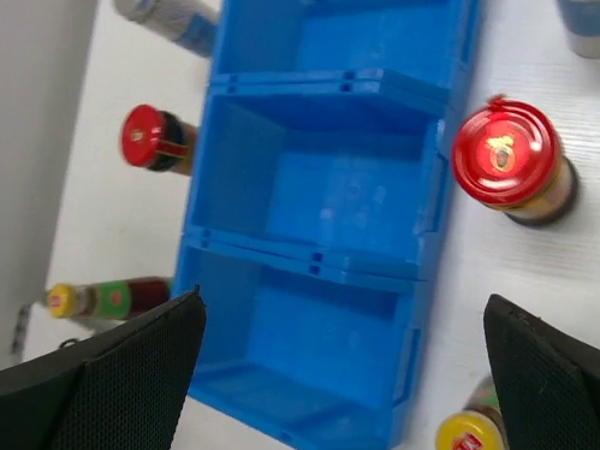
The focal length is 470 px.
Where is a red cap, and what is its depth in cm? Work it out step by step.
Location: (505, 152)
Edge pixels: (464, 189), (544, 117)
Apparent size = √((544 - 464)² + (189 - 117)²) = 108 px
Real size ≈ 6.4 cm
Depth = focal length · real size / apparent size = 470 · 6.4 / 108 = 27.9 cm
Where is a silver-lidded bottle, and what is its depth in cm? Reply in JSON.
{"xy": [148, 0], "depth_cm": 48.4}
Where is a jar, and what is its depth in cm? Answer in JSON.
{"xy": [471, 440], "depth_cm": 23.3}
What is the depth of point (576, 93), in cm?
39.9
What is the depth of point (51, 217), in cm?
85.1
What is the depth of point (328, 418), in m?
0.431
